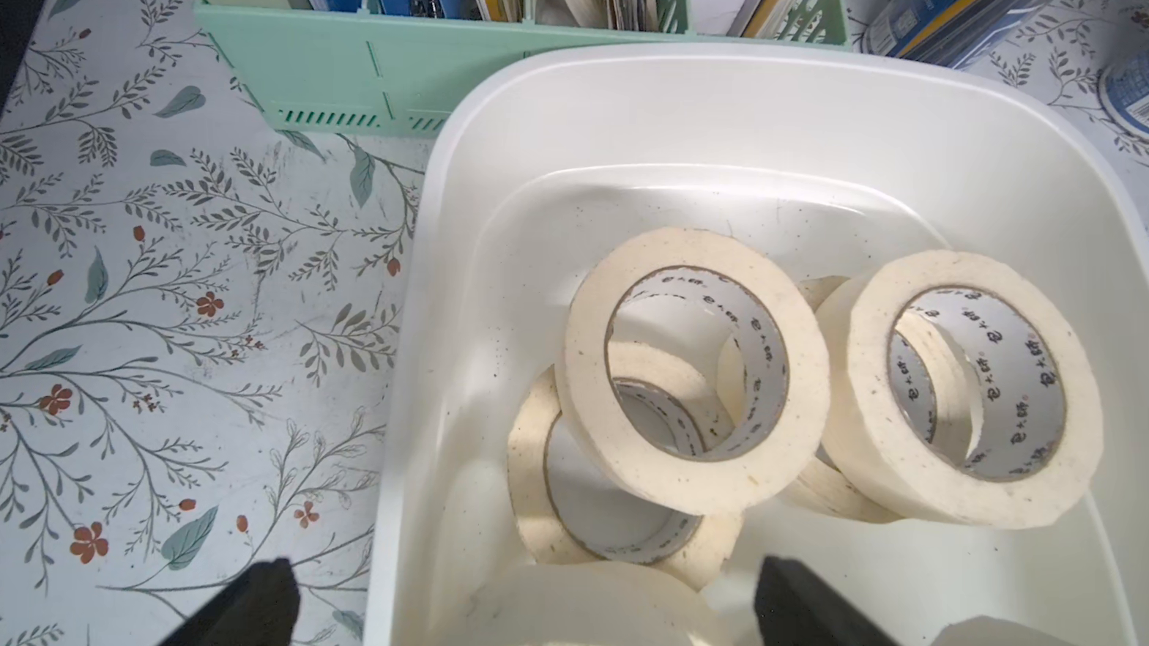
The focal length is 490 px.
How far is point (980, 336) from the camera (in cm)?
24.4
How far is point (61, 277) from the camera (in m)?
0.290
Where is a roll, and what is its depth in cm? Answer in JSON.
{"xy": [703, 268], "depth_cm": 22.5}
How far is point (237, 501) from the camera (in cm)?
26.0
